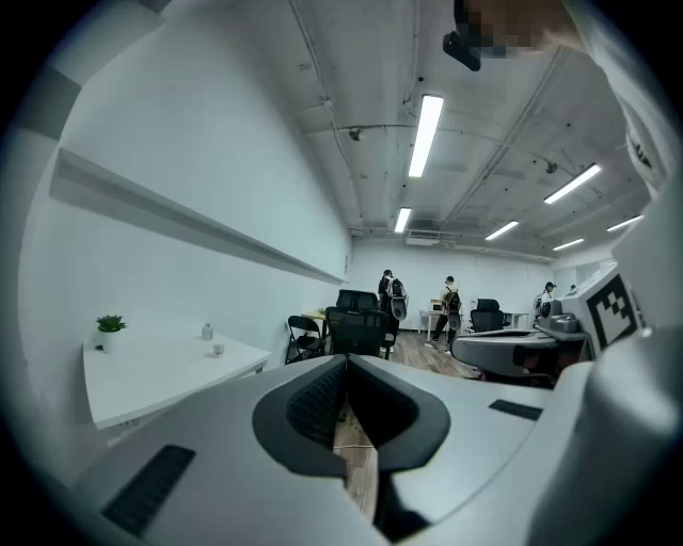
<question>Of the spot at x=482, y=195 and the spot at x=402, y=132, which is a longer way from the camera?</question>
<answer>the spot at x=482, y=195</answer>
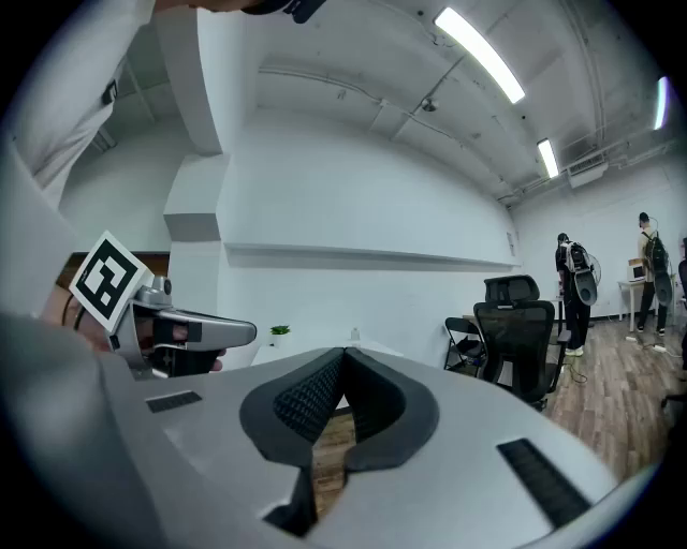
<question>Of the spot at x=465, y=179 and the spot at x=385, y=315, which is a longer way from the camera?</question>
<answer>the spot at x=465, y=179</answer>
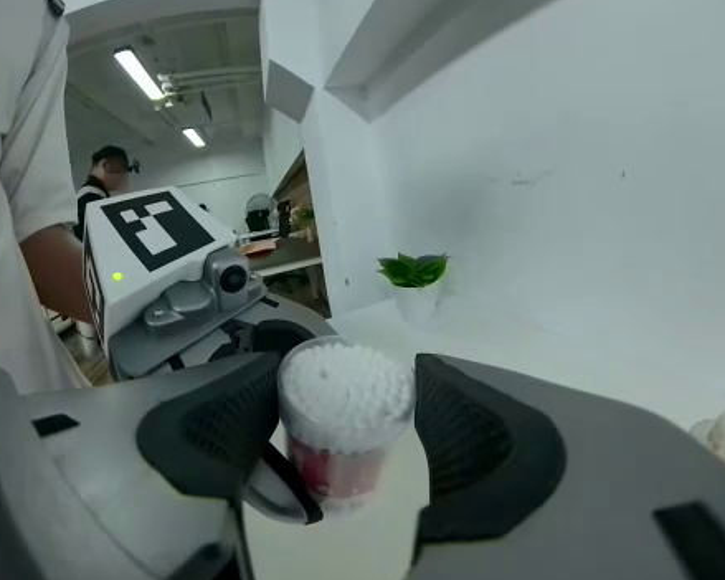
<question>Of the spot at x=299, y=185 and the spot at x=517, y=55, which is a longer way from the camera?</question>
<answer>the spot at x=299, y=185</answer>
